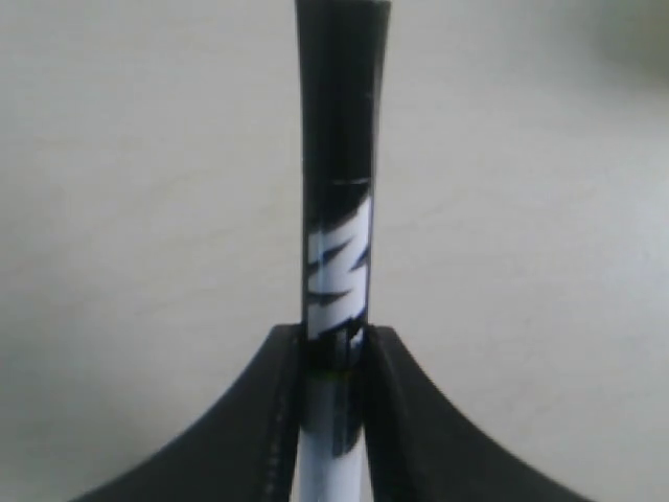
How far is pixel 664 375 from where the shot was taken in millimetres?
190

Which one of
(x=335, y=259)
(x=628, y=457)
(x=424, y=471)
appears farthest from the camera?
(x=628, y=457)

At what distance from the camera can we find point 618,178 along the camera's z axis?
0.189 metres

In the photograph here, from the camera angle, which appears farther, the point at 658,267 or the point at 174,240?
the point at 658,267

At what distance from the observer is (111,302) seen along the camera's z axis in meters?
0.159

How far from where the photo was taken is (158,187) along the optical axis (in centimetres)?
16.2

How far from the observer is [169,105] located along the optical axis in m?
0.163

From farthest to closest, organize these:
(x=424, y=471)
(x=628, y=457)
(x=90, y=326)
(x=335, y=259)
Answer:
(x=628, y=457), (x=90, y=326), (x=335, y=259), (x=424, y=471)

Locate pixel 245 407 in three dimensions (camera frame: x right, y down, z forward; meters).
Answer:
(-0.014, 0.028, 0.081)

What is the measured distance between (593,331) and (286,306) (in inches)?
4.34

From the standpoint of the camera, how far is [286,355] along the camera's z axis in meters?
0.098

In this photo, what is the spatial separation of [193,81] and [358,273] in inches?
4.13

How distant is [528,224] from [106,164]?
14.2 centimetres

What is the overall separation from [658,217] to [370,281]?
111 millimetres

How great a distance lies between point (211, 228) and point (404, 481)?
11.3 centimetres

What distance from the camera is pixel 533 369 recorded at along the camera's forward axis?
0.182m

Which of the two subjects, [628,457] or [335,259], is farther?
[628,457]

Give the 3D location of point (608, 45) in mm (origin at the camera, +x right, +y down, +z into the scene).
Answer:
(101, -67, 191)

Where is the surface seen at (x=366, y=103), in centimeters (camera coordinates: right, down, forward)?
(0.5, -1.9, 7.7)

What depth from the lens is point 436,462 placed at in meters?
0.067

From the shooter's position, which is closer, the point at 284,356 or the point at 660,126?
the point at 284,356

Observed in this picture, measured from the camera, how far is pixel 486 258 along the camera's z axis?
180mm

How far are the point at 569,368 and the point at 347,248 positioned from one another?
135 mm
